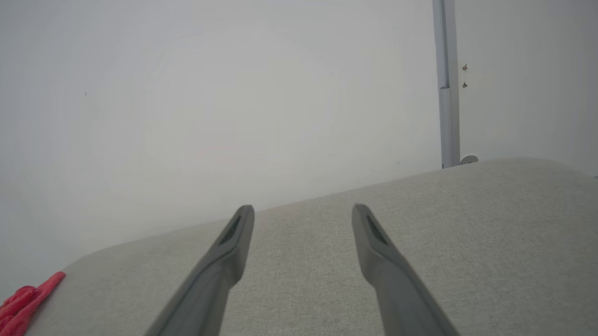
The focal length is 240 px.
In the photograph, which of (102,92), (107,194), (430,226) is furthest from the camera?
(107,194)

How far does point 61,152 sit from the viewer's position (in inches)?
25.35

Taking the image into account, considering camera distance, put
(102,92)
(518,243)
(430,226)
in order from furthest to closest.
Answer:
(102,92) > (430,226) > (518,243)

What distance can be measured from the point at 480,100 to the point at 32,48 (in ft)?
3.56

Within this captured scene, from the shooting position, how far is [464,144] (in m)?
0.63

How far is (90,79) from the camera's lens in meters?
0.56

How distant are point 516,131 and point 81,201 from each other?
1.25 metres

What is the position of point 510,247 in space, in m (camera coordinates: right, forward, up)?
(0.227, 0.251, -0.085)

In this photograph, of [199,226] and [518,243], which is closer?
[518,243]

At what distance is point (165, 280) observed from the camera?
1.203 ft

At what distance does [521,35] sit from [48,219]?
1.42 meters

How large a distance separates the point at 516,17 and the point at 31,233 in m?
1.54

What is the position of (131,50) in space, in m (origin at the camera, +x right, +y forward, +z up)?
(-0.379, 0.527, 0.266)

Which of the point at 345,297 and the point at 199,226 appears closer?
the point at 345,297

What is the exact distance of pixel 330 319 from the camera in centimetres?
23.6

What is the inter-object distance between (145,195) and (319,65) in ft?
1.96

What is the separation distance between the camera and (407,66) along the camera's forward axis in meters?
0.51

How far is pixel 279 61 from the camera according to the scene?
522 millimetres

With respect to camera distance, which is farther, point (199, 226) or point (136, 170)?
point (136, 170)

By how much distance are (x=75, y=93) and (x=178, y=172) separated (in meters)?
0.31

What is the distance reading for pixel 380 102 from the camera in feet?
1.79

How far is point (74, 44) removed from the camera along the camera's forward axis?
1.723ft

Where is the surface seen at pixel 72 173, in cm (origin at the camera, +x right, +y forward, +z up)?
(-66.0, 67.1, -1.7)
